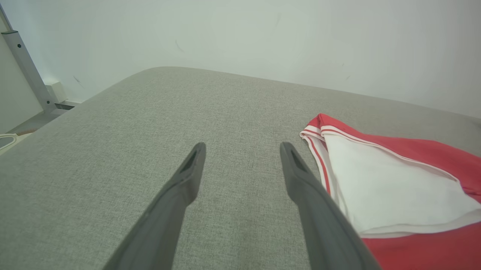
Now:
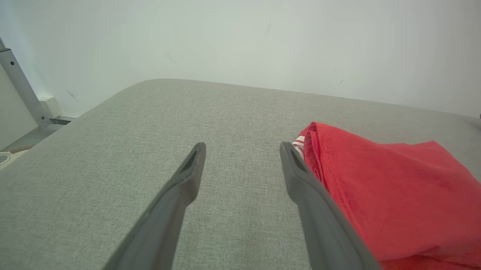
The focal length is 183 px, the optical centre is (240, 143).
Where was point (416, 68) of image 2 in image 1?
[424, 66]
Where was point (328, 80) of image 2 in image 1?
[335, 74]
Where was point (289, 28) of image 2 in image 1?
[299, 20]
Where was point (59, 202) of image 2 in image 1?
[71, 178]
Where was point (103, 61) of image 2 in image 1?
[110, 47]
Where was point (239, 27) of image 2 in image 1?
[248, 17]
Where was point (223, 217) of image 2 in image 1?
[232, 199]
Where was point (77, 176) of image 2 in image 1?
[89, 154]
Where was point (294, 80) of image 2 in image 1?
[301, 73]
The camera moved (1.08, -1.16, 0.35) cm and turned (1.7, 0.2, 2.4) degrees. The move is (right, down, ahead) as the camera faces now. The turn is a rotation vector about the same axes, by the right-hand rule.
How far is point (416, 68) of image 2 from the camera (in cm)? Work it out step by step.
Match in image 1: (424, 66)
Lens distortion: too large to triangulate
Estimated depth ≈ 54.9 cm
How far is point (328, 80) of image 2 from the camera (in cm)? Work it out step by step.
Match in image 1: (335, 74)
Lens distortion: small
Without the rotation = (335, 74) rotated by (-1.7, -0.2, -2.4) degrees = (330, 76)
Disparity in y = 76 - 80 = -4 px, too small to triangulate
Estimated depth ≈ 60.7 cm
